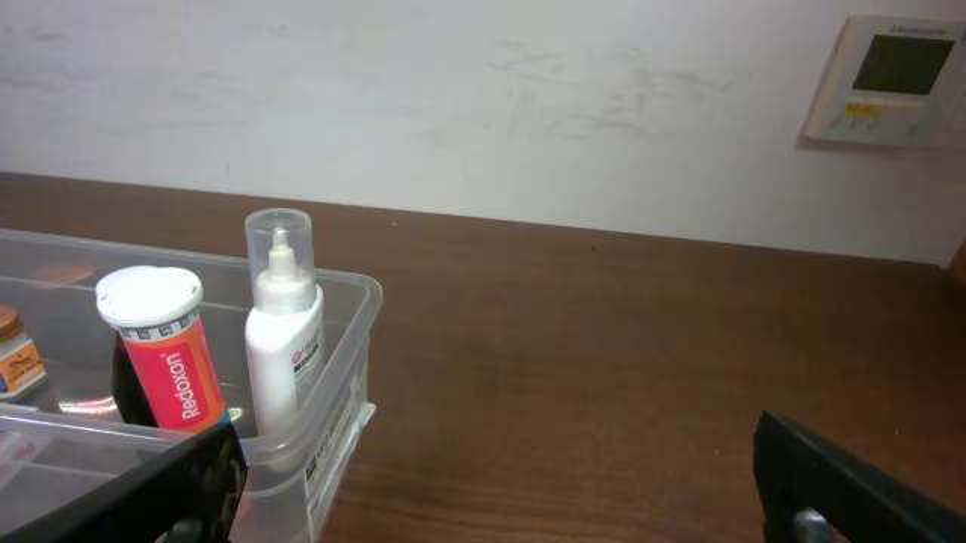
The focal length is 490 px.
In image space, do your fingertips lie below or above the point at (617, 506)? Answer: Above.
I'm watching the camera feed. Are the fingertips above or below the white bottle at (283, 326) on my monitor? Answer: Below.
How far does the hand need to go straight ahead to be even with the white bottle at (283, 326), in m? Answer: Roughly 0.132 m.
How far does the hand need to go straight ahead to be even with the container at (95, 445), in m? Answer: Roughly 0.064 m.
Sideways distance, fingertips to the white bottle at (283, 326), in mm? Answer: Left: 96 mm.
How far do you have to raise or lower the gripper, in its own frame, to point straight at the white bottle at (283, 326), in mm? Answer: Down: 53 mm.
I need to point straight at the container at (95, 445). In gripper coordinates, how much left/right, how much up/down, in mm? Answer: Left: 142 mm / down: 63 mm.
